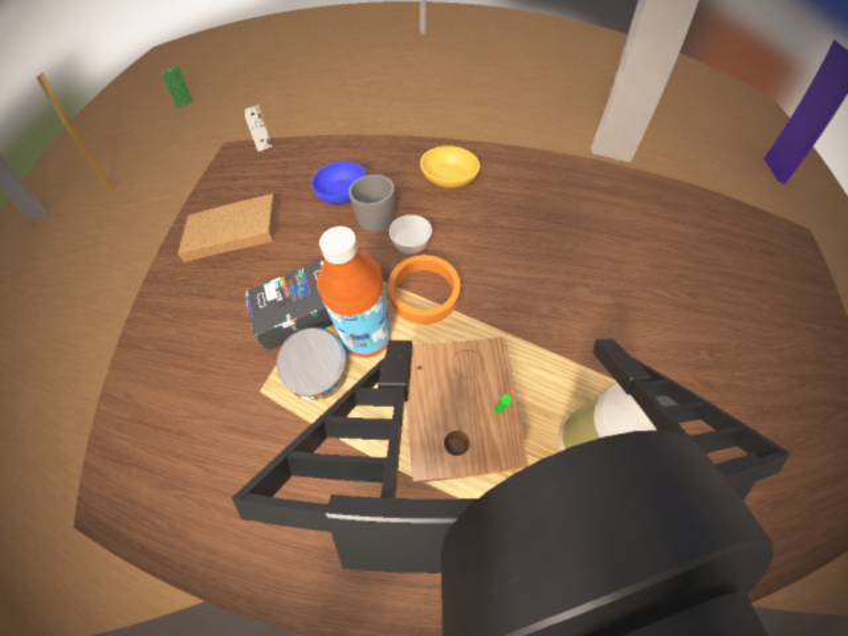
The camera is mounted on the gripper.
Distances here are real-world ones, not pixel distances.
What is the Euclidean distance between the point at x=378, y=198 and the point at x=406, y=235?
8.1 centimetres.
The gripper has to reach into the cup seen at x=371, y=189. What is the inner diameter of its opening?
5.9 centimetres.
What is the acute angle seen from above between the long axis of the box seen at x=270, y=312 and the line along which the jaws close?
24°.
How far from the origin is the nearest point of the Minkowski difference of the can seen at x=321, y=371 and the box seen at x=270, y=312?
0.6 centimetres.
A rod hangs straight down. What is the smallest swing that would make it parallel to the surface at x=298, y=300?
90°.
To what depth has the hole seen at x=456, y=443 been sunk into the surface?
5.2 centimetres.
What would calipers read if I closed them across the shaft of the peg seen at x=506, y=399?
0.9 centimetres.
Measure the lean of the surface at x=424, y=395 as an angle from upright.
90°.
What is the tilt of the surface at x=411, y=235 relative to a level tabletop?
2°.
